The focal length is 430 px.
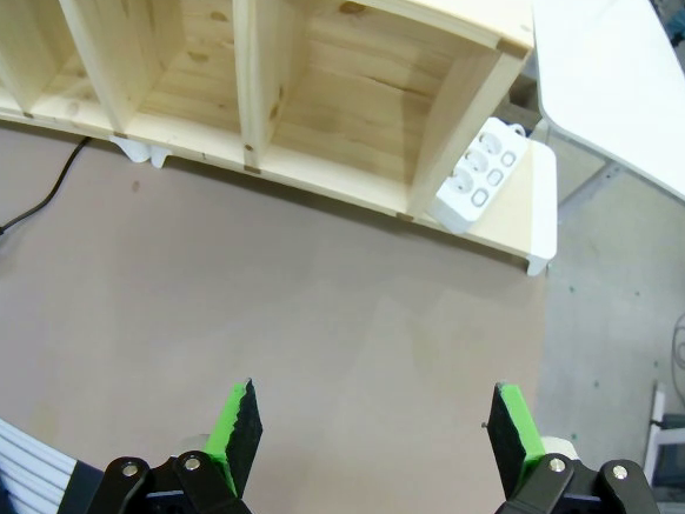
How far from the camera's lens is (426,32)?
455 millimetres

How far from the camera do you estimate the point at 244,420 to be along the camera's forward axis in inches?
4.68

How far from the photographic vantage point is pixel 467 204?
0.48m

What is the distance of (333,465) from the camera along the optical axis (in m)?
0.44

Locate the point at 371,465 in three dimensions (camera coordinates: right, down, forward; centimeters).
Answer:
(3.2, 24.0, 45.0)

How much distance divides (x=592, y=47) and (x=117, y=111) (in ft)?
3.49

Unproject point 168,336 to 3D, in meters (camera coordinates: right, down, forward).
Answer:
(-0.206, 0.093, 0.469)

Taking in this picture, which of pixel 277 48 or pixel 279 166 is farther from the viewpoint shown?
pixel 279 166

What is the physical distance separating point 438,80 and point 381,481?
1.661 feet

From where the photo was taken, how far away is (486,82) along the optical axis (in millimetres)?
285

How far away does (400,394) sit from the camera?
1.593 feet

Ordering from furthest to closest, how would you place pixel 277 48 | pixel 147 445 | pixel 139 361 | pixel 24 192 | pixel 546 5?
pixel 546 5 > pixel 24 192 > pixel 139 361 > pixel 147 445 > pixel 277 48

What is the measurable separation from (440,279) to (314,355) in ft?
0.63

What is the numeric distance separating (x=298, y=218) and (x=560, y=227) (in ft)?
5.08

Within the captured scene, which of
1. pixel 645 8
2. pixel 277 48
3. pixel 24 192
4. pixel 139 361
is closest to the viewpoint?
pixel 277 48

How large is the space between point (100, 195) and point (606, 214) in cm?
206.8

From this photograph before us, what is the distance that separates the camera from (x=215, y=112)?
0.51m

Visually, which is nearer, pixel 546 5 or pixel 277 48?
pixel 277 48

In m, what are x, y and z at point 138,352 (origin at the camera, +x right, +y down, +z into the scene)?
(-0.243, 0.110, 0.456)

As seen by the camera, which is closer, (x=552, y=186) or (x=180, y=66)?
(x=180, y=66)

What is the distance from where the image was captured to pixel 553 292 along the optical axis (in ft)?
5.22

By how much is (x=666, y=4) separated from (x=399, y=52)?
502.6 cm

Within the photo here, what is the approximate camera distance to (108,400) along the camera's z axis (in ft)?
1.41
